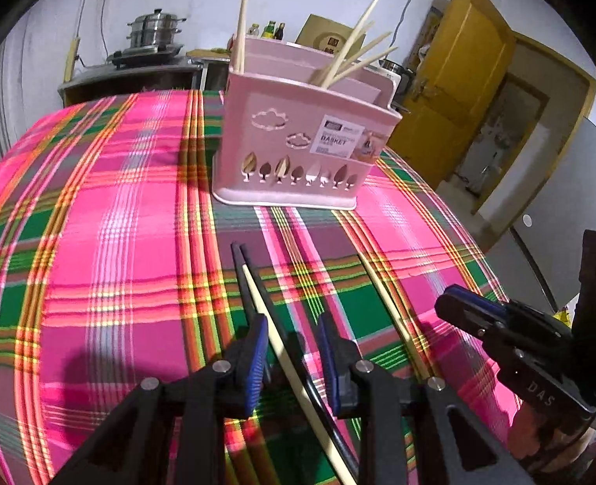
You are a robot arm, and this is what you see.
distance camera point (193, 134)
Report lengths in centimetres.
approximately 27.0 centimetres
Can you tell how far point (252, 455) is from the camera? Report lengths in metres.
approximately 0.084 metres
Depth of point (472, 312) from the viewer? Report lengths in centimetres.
approximately 11.9 centimetres
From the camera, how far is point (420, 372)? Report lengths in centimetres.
approximately 14.3 centimetres
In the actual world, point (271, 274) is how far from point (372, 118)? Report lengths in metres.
approximately 0.146 metres
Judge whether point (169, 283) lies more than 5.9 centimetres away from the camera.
yes
